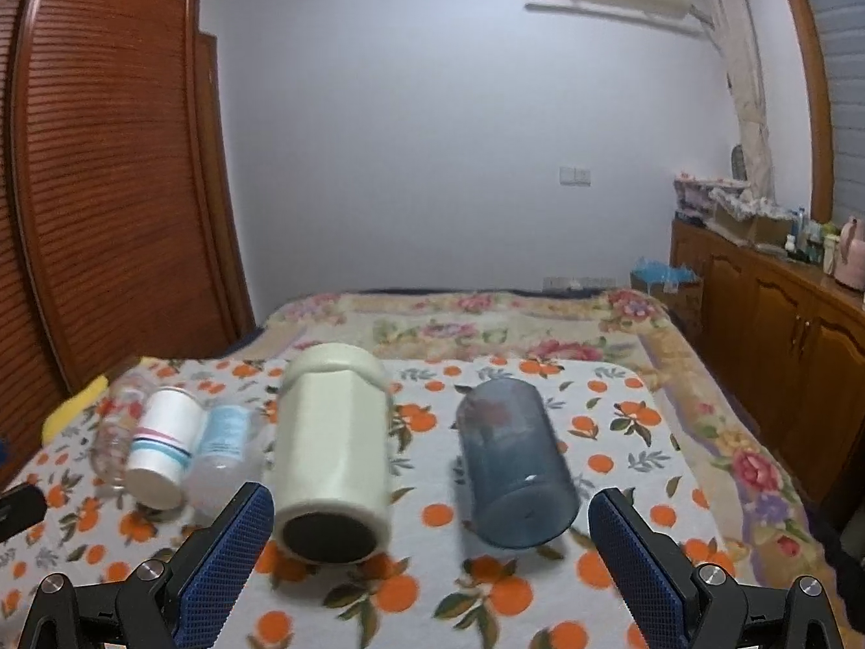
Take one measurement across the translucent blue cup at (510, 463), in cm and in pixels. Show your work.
Actual span ≈ 5.6 cm
Edge pixels: (468, 479), (557, 446)
Apparent span = sqrt((557 - 468)^2 + (479 - 446)^2) = 95 px
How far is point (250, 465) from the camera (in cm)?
25.6
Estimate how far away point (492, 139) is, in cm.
180.6
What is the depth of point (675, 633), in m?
0.055
